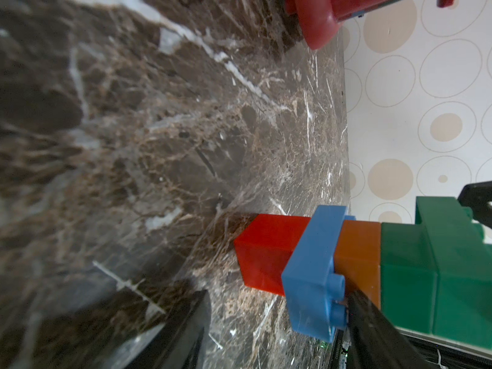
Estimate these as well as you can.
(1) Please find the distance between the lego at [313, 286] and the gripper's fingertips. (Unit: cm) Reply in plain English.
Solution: Distance from the claw tips to the lego at [313, 286] is estimated at 2.3cm.
